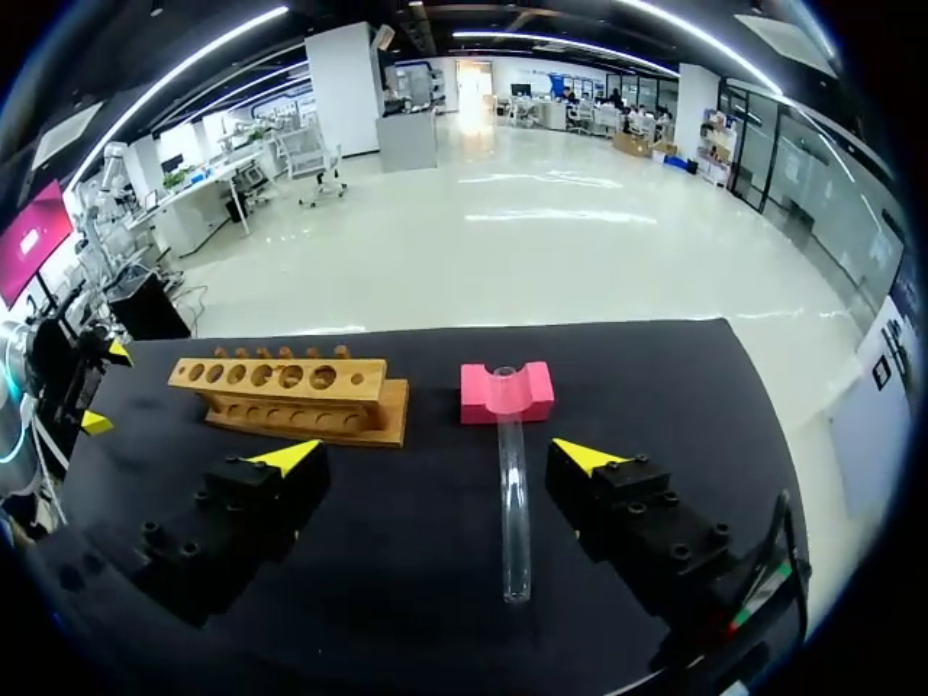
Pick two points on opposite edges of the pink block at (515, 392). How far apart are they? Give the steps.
Actual size ≈ 7.7 cm
Edges: (462, 394), (553, 391)
Size in pixels = sqrt((553 - 462)^2 + (394 - 391)^2) = 91 px
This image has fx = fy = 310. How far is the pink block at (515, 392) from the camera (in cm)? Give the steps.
Depth = focal length * actual size / size in pixels = 310 * 7.7 / 91 = 26.2 cm
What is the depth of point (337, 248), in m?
2.13
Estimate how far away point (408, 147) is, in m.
3.12
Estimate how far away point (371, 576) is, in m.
0.18
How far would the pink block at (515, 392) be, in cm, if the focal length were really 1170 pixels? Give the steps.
Depth = focal length * actual size / size in pixels = 1170 * 7.7 / 91 = 99.0 cm
